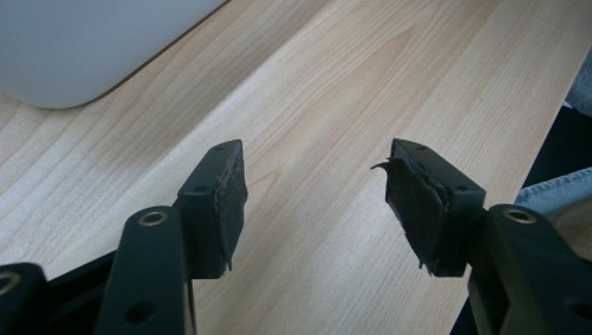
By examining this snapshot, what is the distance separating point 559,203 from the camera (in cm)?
28.7

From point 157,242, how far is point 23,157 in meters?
0.13

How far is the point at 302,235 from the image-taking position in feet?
0.52

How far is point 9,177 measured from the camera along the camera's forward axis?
0.459 feet

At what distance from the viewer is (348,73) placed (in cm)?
19.4

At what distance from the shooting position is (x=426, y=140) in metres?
0.19

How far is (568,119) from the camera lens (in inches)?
12.57

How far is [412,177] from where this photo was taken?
0.09 m

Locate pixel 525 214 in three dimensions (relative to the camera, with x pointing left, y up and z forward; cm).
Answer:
(-5.4, -1.1, 7.0)

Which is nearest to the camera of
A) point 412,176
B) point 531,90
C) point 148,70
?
point 412,176

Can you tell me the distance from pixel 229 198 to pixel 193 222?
14 millimetres

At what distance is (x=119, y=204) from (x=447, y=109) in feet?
0.66

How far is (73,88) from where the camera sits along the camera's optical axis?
0.14 meters

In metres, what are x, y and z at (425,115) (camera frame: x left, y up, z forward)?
(-0.084, 0.034, 0.196)

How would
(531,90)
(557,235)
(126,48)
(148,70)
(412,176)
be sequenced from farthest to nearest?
1. (531,90)
2. (148,70)
3. (126,48)
4. (412,176)
5. (557,235)

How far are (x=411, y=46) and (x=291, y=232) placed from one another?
0.15 m

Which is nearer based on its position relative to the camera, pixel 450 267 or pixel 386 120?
pixel 450 267

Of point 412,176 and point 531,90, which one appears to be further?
point 531,90

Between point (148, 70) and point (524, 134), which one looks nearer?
point (148, 70)

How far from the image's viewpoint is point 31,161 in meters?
0.14

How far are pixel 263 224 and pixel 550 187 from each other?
0.30 meters

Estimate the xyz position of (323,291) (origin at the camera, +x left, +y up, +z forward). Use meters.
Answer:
(-0.014, -0.062, 0.153)
